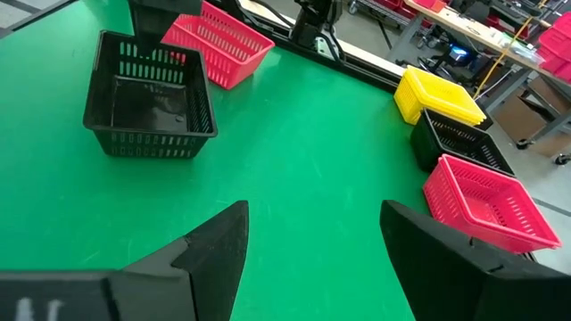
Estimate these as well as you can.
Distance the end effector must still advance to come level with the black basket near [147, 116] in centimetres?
22.3 centimetres.
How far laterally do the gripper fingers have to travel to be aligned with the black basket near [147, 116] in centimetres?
16.7 centimetres left.
